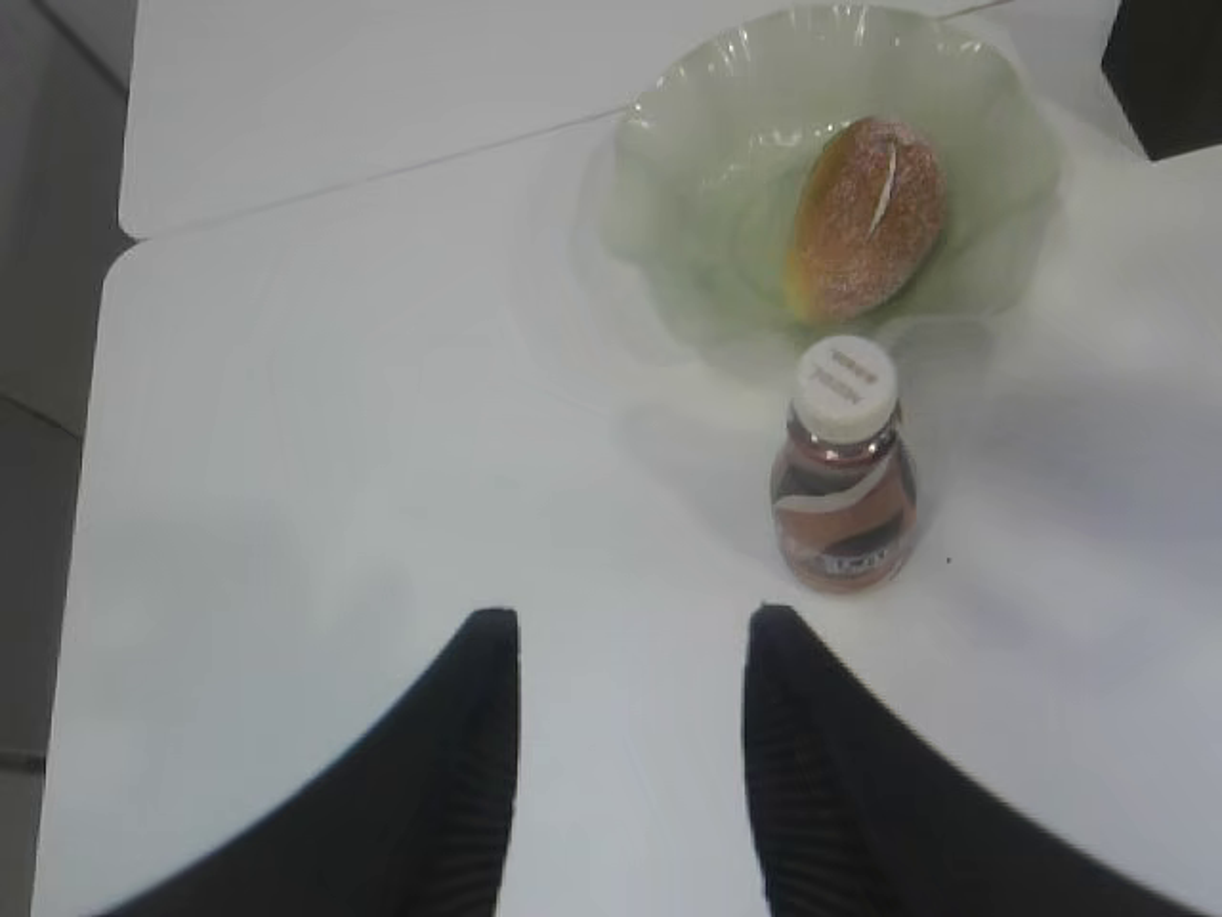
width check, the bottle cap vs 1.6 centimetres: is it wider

yes

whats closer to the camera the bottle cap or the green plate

bottle cap

